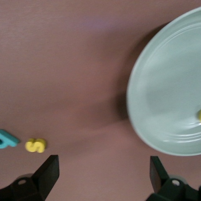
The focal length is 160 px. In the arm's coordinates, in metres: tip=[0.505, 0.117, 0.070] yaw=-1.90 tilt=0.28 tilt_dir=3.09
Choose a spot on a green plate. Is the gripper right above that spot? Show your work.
Green plate: at (178, 62)
Where the gripper would land: (104, 122)
Error right in the image ≈ 0.098 m
Error up in the image ≈ 0.083 m
Image right, in the arm's axes = (cos(yaw), sin(yaw)) = (cos(-1.90), sin(-1.90)) = (-0.323, -0.946)
Image up, in the arm's axes = (-sin(yaw), cos(yaw)) = (0.946, -0.323)
Move = error right × image right + error up × image up = 0.098 × (-0.323, -0.946) + 0.083 × (0.946, -0.323) = (0.047, -0.120) m
Target = tip + move = (0.505, 0.117) + (0.047, -0.120) = (0.552, -0.003) m
Length of the move = √(0.047² + (-0.120)²) = 0.129 m
Lined up (within 0.02 m)? 0.129 ≥ 0.02, so no
